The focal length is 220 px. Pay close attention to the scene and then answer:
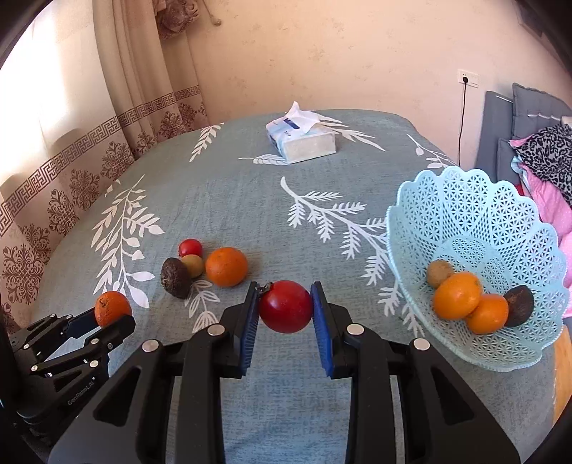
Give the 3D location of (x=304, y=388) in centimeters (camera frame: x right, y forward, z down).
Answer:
(1.5, 12.9, 11.0)

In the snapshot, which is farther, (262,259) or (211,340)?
(262,259)

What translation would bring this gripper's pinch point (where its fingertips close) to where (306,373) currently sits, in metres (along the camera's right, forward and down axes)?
(0.016, 0.007, 0.065)

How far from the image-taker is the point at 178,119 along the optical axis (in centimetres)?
71.1

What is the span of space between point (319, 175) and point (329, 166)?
30 mm

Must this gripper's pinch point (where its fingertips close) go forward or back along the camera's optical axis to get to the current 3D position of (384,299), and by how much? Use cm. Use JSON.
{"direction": "forward", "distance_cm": 3.9}

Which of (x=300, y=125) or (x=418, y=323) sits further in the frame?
(x=300, y=125)

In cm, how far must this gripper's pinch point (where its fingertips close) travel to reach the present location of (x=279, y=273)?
7.8

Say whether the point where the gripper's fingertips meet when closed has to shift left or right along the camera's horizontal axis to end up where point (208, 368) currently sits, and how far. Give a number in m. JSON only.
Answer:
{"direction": "left", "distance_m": 0.024}

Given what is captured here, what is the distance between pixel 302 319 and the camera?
0.105 meters

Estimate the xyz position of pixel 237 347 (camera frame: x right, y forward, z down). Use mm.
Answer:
(-16, 70, 41)

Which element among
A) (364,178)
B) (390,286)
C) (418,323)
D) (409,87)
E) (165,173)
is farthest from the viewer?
(409,87)

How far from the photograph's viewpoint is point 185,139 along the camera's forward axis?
0.522m

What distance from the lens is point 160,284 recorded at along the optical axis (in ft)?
0.705

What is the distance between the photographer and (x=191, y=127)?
100.7cm

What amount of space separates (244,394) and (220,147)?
18.24 inches

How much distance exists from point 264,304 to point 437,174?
326 mm

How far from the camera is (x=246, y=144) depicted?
44.3 centimetres

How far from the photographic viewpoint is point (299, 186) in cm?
30.1

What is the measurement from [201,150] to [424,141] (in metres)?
0.500

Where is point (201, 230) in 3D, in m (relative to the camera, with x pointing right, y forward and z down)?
(-0.107, 0.272, -0.005)

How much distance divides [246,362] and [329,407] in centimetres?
9.6

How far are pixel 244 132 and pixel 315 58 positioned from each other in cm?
74.0

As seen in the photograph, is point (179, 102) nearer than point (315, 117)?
No

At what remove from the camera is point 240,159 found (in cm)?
39.5

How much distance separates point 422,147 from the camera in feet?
1.142

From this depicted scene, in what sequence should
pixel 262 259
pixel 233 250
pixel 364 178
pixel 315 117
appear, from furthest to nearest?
pixel 315 117 > pixel 364 178 > pixel 262 259 > pixel 233 250
